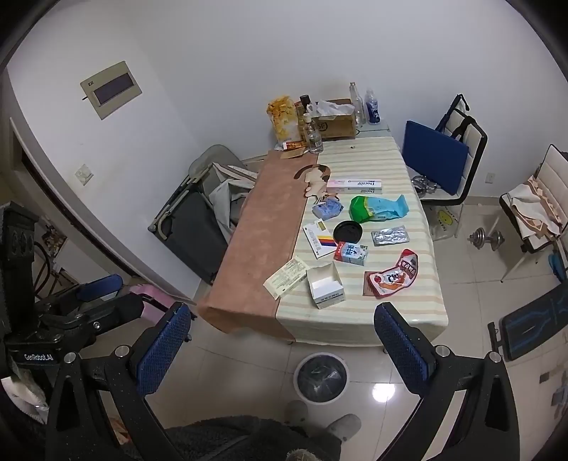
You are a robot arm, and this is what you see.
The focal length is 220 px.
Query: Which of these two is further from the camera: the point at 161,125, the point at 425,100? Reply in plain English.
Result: In terms of distance to the camera, between the point at 161,125 and the point at 425,100 the larger belongs to the point at 161,125.
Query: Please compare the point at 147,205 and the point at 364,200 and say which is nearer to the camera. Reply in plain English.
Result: Between the point at 147,205 and the point at 364,200, the one that comes first in depth is the point at 364,200.
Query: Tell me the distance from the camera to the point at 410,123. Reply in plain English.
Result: The point at 410,123 appears at a camera distance of 1.028 m.
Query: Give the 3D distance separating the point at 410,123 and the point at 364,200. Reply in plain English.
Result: Between the point at 410,123 and the point at 364,200, the distance is 0.850 m.
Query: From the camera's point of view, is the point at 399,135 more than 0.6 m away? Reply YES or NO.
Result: YES
